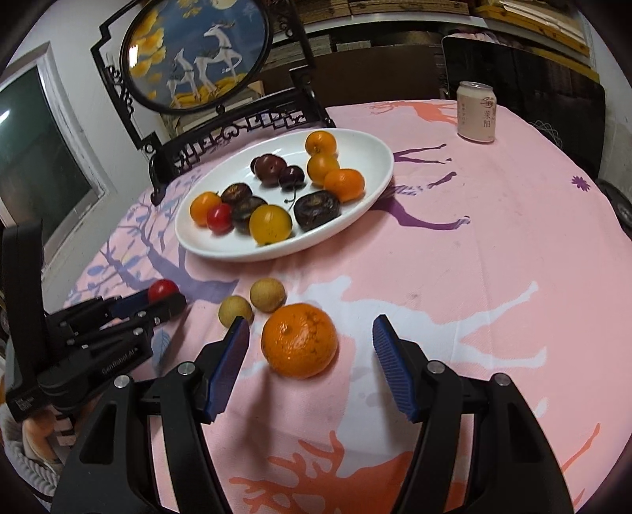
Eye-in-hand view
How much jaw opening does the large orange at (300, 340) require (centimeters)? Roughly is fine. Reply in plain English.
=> Around 4 centimeters, I'd say.
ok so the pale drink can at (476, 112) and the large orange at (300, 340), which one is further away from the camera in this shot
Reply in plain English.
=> My answer is the pale drink can.
